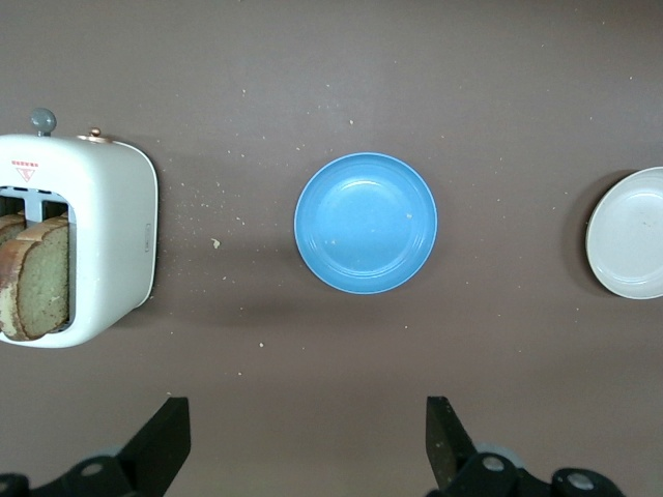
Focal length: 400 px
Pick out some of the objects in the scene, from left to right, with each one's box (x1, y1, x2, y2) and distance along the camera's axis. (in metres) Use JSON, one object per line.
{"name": "bread slice", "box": [0, 216, 68, 341], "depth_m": 0.356}
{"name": "white toaster", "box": [0, 110, 157, 348], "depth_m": 0.416}
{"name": "bread slice", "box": [0, 214, 26, 245], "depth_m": 0.383}
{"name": "blue plate", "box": [294, 152, 437, 294], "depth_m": 0.574}
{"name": "white plate", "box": [586, 167, 663, 299], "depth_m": 0.598}

